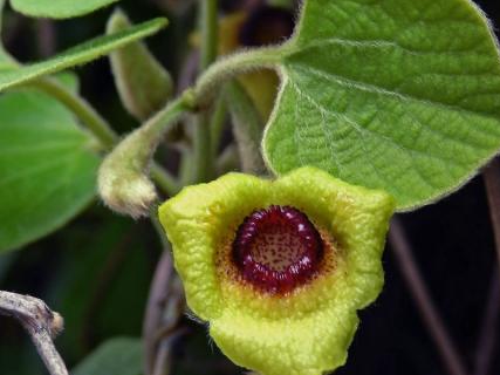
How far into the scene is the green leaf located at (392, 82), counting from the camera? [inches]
6.6 in.

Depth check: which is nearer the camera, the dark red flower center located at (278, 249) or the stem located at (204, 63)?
The dark red flower center.

